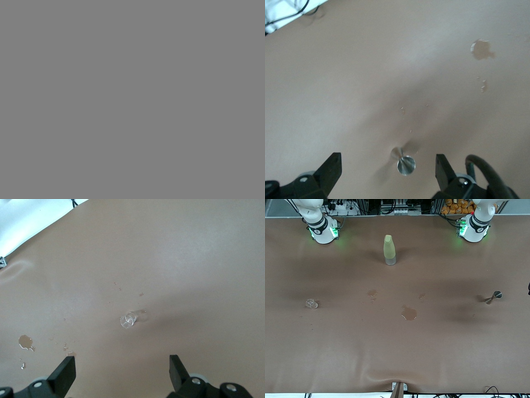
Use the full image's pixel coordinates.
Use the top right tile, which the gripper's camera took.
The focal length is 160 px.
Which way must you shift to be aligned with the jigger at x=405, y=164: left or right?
right

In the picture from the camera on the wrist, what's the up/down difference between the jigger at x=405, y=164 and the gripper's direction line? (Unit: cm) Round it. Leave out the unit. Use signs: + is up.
-12

